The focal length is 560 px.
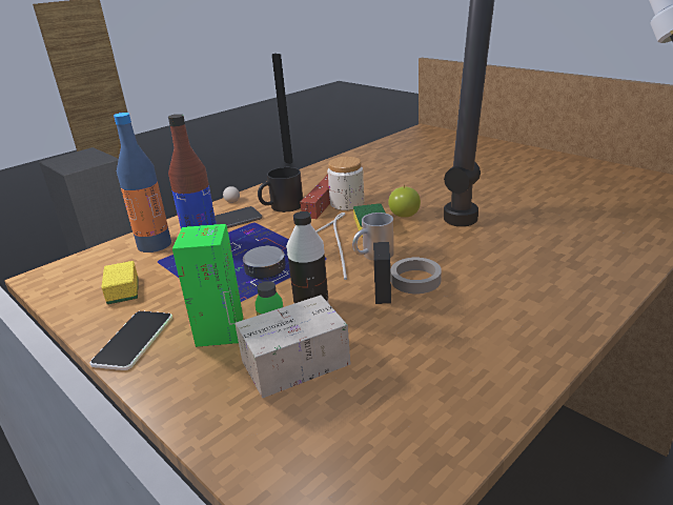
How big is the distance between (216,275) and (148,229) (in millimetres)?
429

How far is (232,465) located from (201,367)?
0.709 feet

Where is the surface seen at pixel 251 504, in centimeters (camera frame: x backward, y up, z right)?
(-67.9, -30.2, -10.1)

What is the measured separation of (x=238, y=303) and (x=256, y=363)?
0.197m

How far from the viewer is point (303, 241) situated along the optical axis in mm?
955

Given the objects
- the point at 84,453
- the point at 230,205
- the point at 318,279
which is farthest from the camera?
the point at 230,205

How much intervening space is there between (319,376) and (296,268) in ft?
0.653

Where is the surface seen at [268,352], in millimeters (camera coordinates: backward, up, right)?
(-807, -144, -97)

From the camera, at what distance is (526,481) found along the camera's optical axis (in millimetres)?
1773

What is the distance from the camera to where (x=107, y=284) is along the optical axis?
1084 millimetres

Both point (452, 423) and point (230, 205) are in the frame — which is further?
point (230, 205)

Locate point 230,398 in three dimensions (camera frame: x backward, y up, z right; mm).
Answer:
(-843, -217, -157)

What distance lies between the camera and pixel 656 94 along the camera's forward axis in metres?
1.427

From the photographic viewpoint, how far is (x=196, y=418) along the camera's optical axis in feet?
2.666

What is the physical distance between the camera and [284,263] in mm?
1158

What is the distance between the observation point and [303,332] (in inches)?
33.15

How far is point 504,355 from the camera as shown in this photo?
88.2 cm

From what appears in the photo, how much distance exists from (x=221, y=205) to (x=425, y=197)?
533 mm

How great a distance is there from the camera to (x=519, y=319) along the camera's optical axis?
961 mm

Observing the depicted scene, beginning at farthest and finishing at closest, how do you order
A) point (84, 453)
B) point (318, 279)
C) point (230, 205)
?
1. point (230, 205)
2. point (318, 279)
3. point (84, 453)

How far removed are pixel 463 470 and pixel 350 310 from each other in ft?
1.272

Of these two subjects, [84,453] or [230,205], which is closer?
[84,453]
